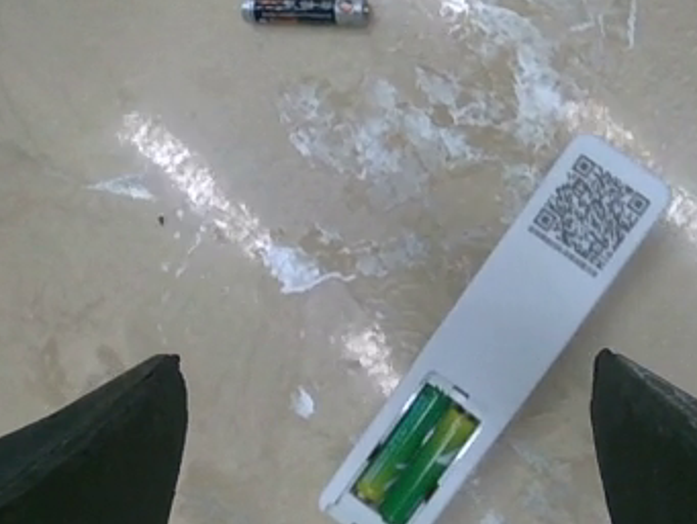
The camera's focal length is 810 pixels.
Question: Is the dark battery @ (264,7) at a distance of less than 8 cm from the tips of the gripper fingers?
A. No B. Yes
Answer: A. No

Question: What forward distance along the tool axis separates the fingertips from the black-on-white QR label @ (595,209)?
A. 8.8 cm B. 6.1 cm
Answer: A. 8.8 cm

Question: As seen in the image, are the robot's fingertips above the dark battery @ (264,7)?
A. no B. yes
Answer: A. no

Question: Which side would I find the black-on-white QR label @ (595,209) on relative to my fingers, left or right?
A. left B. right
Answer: B. right

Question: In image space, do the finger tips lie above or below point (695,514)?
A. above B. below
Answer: A. above

